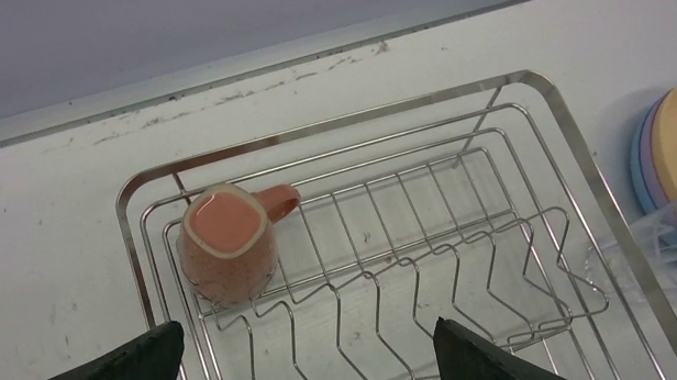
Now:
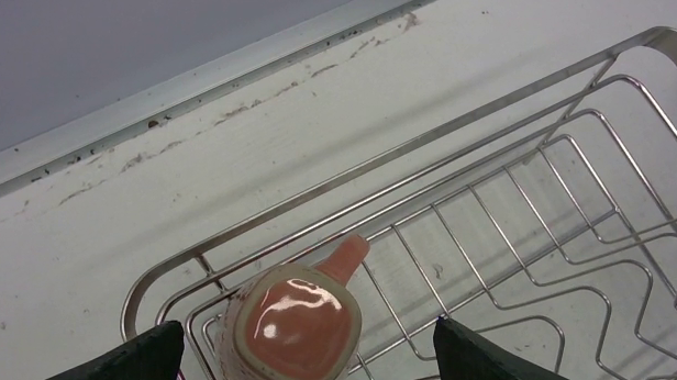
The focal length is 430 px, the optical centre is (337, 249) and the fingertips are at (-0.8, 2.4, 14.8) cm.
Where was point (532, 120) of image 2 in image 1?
[451, 121]
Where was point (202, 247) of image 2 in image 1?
[178, 166]
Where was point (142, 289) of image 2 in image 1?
[134, 184]
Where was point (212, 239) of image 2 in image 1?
[185, 161]
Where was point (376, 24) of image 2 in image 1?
[358, 47]
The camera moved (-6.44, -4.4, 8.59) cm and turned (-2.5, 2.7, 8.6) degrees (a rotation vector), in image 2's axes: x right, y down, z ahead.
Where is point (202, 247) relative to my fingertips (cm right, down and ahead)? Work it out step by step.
Same point in image 1: (178, 166)
Lens distortion: small
With the camera's turn undone = (178, 166) rotated by (2.5, -2.7, -8.6) degrees = (141, 172)
Parallax in y = 172 - 247 = -75 px
Pixels from centre = 172 - 249 = -77 px
Depth = (focal length · move down - pixels from centre · move ahead) / parallax = (430 · (-4.4) - (-77) · 8.59) / (-75) = (-1892 - (-661.43)) / (-75) = -1230.57 / (-75) = 16.4 cm
Right of the camera = (x - centre x) · depth / focal length = (202 - 337) · 16.4 / 430 = -5.1 cm
Down from the camera = (y - centre y) · depth / focal length = (247 - 249) · 16.4 / 430 = -0.1 cm
Offset = (right, down, depth) - fingertips = (-5.1, -0.1, 16.4) - (-0.8, 2.4, 14.8) = (-4.3, -2.5, 1.6) cm
Between the fingers? no
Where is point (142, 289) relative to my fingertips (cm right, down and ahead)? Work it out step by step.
Same point in image 1: (134, 184)
Lens distortion: small
With the camera's turn undone = (134, 184) rotated by (2.5, -2.7, -8.6) degrees = (98, 197)
Parallax in y = 197 - 289 = -92 px
Pixels from centre = 197 - 249 = -52 px
Depth = (focal length · move down - pixels from centre · move ahead) / parallax = (430 · (-4.4) - (-52) · 8.59) / (-92) = (-1892 - (-446.68)) / (-92) = -1445.32 / (-92) = 15.7 cm
Right of the camera = (x - centre x) · depth / focal length = (142 - 337) · 15.7 / 430 = -7.1 cm
Down from the camera = (y - centre y) · depth / focal length = (289 - 249) · 15.7 / 430 = 1.5 cm
Offset = (right, down, depth) - fingertips = (-7.1, 1.5, 15.7) - (-0.8, 2.4, 14.8) = (-6.3, -0.9, 0.9) cm
Between the fingers? no
